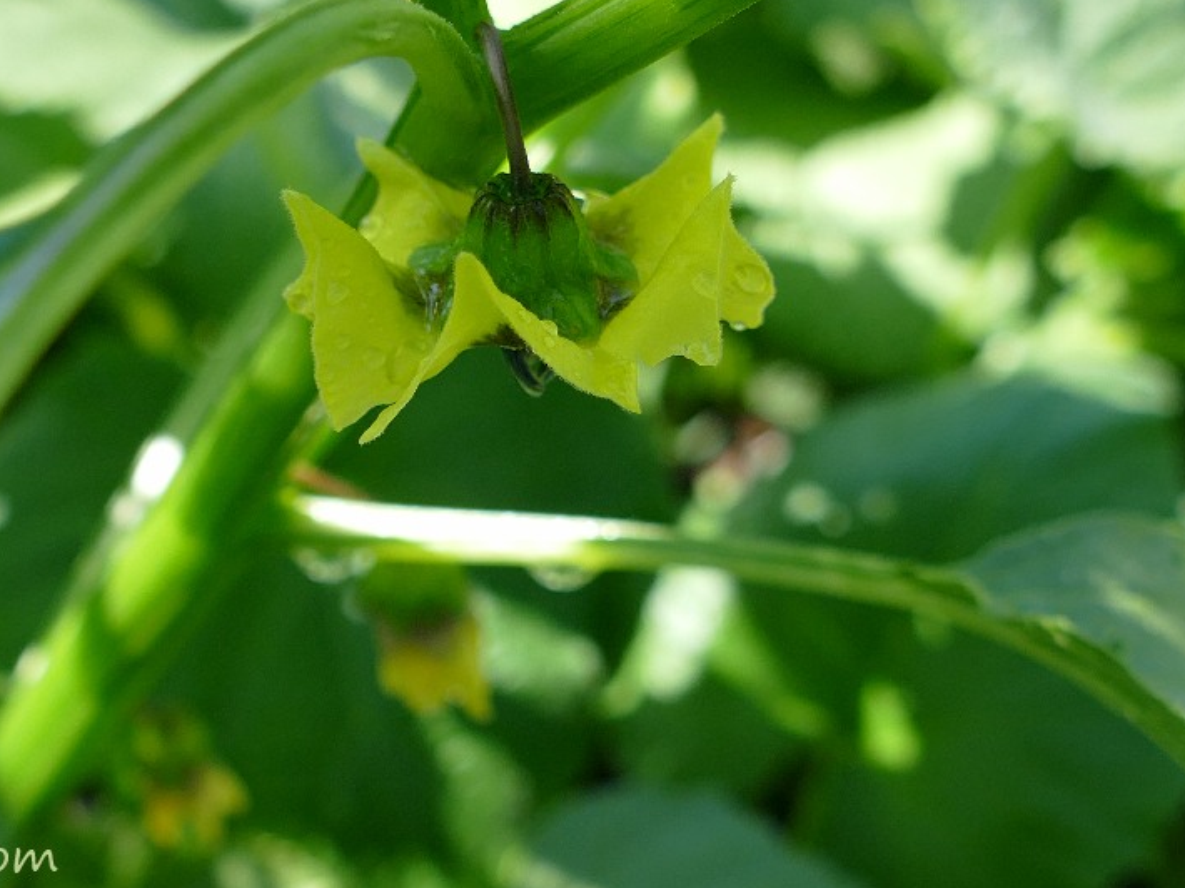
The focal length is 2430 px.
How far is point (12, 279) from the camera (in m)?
0.11
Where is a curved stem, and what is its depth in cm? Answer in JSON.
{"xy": [169, 174], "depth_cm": 10.7}
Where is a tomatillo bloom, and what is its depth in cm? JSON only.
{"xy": [523, 277], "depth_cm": 11.3}
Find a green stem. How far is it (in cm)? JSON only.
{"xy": [623, 555], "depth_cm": 14.0}
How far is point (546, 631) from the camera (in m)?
0.21
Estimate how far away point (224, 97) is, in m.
0.11
